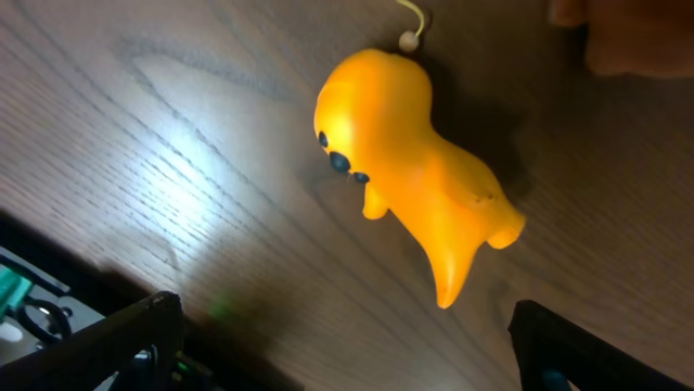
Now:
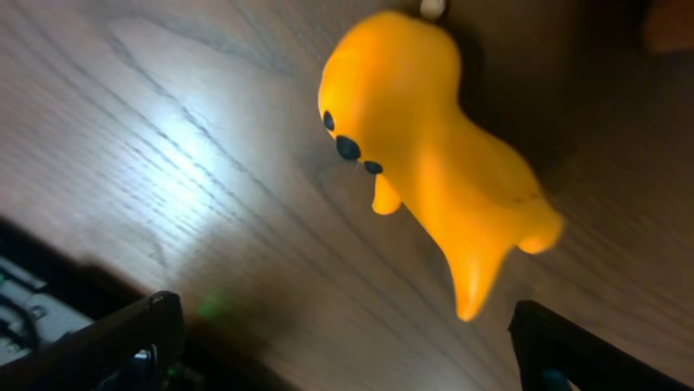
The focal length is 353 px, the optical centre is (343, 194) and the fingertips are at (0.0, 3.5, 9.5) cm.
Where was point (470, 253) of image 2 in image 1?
[447, 250]
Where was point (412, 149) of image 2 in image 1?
[395, 161]
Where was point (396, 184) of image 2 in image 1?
[382, 191]
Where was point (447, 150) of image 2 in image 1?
[424, 161]
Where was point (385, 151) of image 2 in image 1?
[372, 163]
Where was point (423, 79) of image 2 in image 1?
[401, 104]
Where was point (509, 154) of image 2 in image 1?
[475, 163]
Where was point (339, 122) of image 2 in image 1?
[332, 140]
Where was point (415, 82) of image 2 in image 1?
[395, 106]
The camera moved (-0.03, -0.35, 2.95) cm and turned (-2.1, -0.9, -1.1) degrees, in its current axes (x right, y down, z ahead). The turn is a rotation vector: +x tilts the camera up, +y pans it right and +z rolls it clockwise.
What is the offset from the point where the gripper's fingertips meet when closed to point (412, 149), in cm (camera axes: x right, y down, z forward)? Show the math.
Same point in image 1: (395, 161)
Lens distortion: small, but the parallax is too slight for a reliable depth
Estimated depth ≈ 15.1 cm
Right of the camera = (x − centre x) × depth / focal length = (412 − 343) × 15.1 / 353 = 3.0 cm
Down from the camera = (y − centre y) × depth / focal length = (149 − 194) × 15.1 / 353 = -1.9 cm
Offset = (right, down, depth) − fingertips = (3.0, -1.9, 15.1) − (0.0, 3.5, 9.5) = (3.0, -5.4, 5.6) cm
Is that point where the fingertips would close? no
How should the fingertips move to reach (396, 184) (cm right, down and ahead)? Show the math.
Same point in image 1: (382, 191)
Lens distortion: small
Without the rotation = (382, 191) rotated by (2.1, 0.9, 1.1) degrees = (388, 179)
Parallax in x = 388 − 396 = -8 px, too small to triangulate
Estimated depth ≈ 16.5 cm
Right of the camera = (x − centre x) × depth / focal length = (396 − 343) × 16.5 / 353 = 2.5 cm
Down from the camera = (y − centre y) × depth / focal length = (184 − 194) × 16.5 / 353 = -0.5 cm
Offset = (right, down, depth) − fingertips = (2.5, -0.5, 16.5) − (0.0, 3.5, 9.5) = (2.5, -4.0, 7.0) cm
Is that point where the fingertips would close? no
